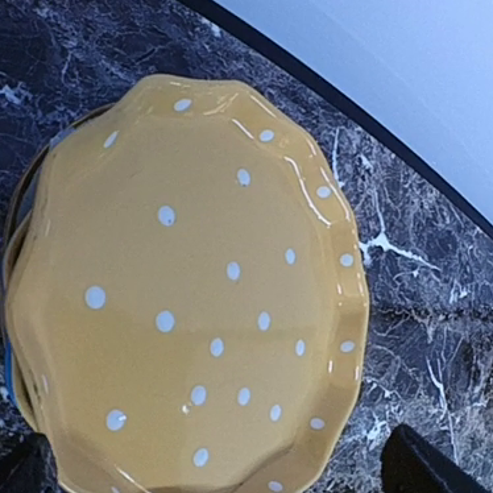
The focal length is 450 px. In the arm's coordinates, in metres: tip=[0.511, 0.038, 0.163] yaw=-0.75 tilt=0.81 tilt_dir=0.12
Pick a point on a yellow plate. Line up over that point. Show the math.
Yellow plate: at (185, 315)
Spot straight below the gripper: (58, 367)
Gap right in the picture ≈ 0.034 m
Gap up in the picture ≈ 0.029 m
Picture right, in the arm's axes = (cos(yaw), sin(yaw)) = (cos(-0.75), sin(-0.75)) = (0.732, -0.682)
Picture up, in the arm's axes = (-sin(yaw), cos(yaw)) = (0.682, 0.732)
Move = gap right × picture right + gap up × picture up = 0.034 × (0.732, -0.682) + 0.029 × (0.682, 0.732) = (0.045, -0.002) m
Goal = tip + move = (0.511, 0.038) + (0.045, -0.002) = (0.556, 0.036) m
Length of the move = √(0.045² + (-0.002)²) = 0.045 m
Lined up before the move (within 0.02 m)? 0.045 ≥ 0.02, so no
